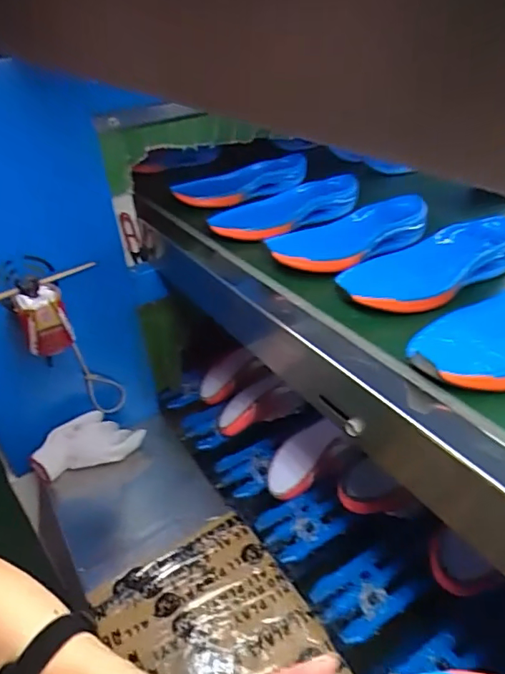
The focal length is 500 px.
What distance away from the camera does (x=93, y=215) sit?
72.9 centimetres

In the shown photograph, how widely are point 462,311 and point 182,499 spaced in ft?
2.222

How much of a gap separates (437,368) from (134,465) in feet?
2.069

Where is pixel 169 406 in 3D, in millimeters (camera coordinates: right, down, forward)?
(-175, 147, 1042)

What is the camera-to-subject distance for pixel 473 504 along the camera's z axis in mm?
659

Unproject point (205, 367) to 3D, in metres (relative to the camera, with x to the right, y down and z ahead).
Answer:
(-0.097, 0.063, 1.028)

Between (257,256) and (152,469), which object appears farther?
(152,469)

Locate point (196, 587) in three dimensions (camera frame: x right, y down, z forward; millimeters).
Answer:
(-77, 342, 676)

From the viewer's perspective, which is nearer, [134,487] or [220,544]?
[220,544]

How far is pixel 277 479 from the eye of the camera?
2.747ft

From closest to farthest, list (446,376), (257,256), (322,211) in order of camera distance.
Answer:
(446,376)
(257,256)
(322,211)

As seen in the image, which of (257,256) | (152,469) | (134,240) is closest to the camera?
(257,256)

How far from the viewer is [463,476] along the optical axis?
65.2 centimetres

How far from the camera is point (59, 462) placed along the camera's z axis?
84.1 centimetres

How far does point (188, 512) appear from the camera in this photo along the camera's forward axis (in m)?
0.970

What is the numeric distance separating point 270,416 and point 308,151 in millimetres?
512

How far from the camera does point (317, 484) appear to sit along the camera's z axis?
0.813 metres

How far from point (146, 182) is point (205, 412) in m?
0.473

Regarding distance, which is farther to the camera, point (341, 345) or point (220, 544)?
point (220, 544)

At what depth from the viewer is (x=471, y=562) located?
1.869ft

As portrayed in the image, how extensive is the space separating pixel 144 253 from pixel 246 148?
27.2 centimetres

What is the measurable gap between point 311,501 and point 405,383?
0.426 m

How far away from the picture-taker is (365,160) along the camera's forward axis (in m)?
0.907
